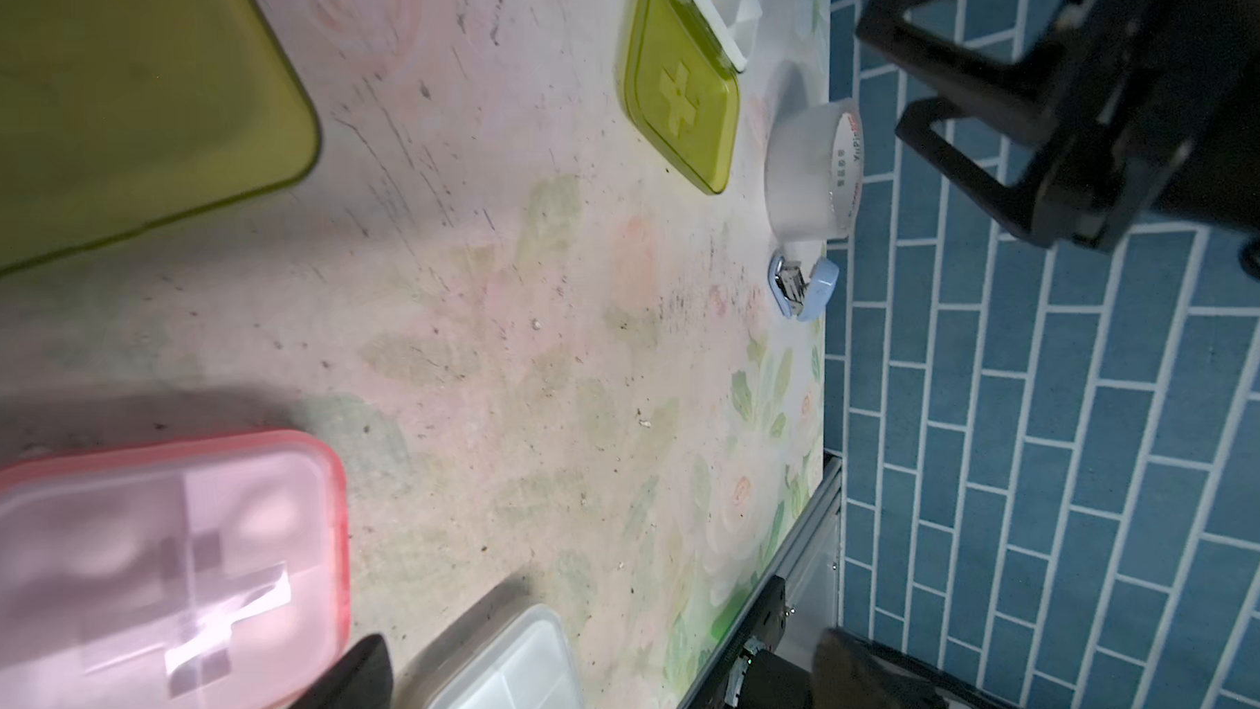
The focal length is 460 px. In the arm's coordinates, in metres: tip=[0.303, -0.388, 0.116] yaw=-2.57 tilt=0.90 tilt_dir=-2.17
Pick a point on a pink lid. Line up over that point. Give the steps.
Pink lid: at (153, 568)
Spot straight below the gripper: (379, 500)
Error right in the picture ≈ -0.058 m
Error up in the picture ≈ 0.009 m (measured in the arm's xy plane; from this camera angle, the point appears below the landing spot)
Picture right, in the arm's axes = (cos(yaw), sin(yaw)) = (cos(-2.57), sin(-2.57)) = (-0.841, -0.541)
Picture up, in the arm's axes = (-sin(yaw), cos(yaw)) = (0.541, -0.841)
Move = error right * picture right + error up * picture up = -0.058 * (-0.841, -0.541) + 0.009 * (0.541, -0.841) = (0.054, 0.024) m
New position = tip + move = (0.303, -0.388) + (0.054, 0.024) = (0.357, -0.364) m
Distance to move = sqrt(0.054^2 + 0.024^2) = 0.059 m
Lined up already (within 0.02 m)? 0.059 >= 0.02, so no
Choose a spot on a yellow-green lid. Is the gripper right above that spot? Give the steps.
Yellow-green lid: at (683, 95)
Spot straight below the gripper: (379, 500)
Error right in the picture ≈ 0.173 m
Error up in the picture ≈ 0.167 m
Picture right, in the arm's axes = (cos(yaw), sin(yaw)) = (cos(-2.57), sin(-2.57)) = (-0.841, -0.541)
Picture up, in the arm's axes = (-sin(yaw), cos(yaw)) = (0.541, -0.841)
Move = error right * picture right + error up * picture up = 0.173 * (-0.841, -0.541) + 0.167 * (0.541, -0.841) = (-0.055, -0.234) m
New position = tip + move = (0.303, -0.388) + (-0.055, -0.234) = (0.248, -0.622) m
Distance to move = sqrt((-0.055)^2 + (-0.234)^2) = 0.240 m
Lined up (within 0.02 m)? 0.240 >= 0.02, so no
